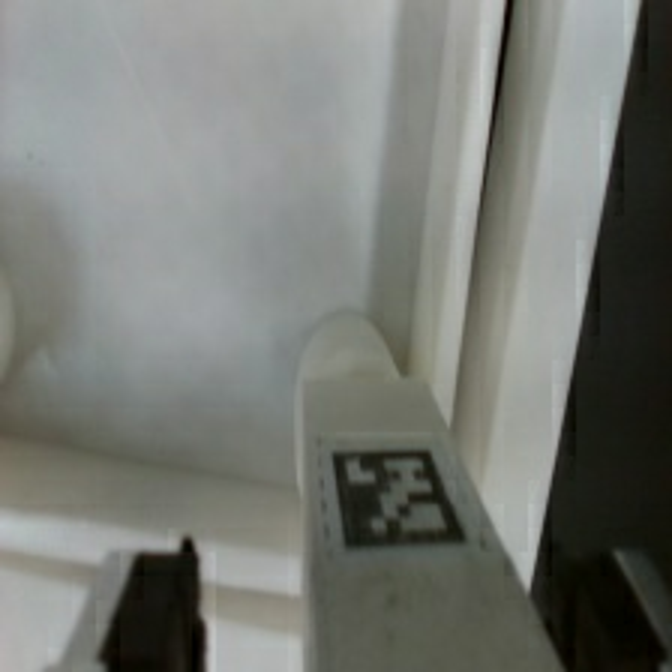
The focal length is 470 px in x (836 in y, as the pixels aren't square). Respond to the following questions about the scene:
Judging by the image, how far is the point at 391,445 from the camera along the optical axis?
0.318ft

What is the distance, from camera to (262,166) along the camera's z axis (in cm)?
14.2

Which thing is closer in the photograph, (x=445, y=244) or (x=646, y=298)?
(x=445, y=244)

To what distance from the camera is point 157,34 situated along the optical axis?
0.134 metres

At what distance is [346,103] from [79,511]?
0.324 ft

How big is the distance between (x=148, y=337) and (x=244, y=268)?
0.031m

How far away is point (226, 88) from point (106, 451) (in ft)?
0.240

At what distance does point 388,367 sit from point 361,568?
70 millimetres

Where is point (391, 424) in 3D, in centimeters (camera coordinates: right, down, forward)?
(1.1, 1.1, 10.3)

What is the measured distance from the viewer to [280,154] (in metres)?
0.143

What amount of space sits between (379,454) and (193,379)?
7.6 centimetres

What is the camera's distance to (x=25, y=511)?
12.4cm

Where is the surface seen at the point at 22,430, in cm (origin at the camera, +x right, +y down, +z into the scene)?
(-9.6, 1.7, 14.4)

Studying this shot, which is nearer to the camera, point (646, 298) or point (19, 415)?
point (19, 415)

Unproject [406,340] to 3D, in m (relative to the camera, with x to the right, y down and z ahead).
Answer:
(0.022, 0.002, 0.155)

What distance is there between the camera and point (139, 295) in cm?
14.3

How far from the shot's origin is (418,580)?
7.2 centimetres

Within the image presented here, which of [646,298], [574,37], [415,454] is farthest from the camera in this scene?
[646,298]

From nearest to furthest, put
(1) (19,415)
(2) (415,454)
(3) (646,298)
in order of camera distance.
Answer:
(2) (415,454)
(1) (19,415)
(3) (646,298)

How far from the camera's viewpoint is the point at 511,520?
5.44 inches

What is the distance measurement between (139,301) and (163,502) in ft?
0.114

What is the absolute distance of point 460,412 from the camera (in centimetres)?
13.4
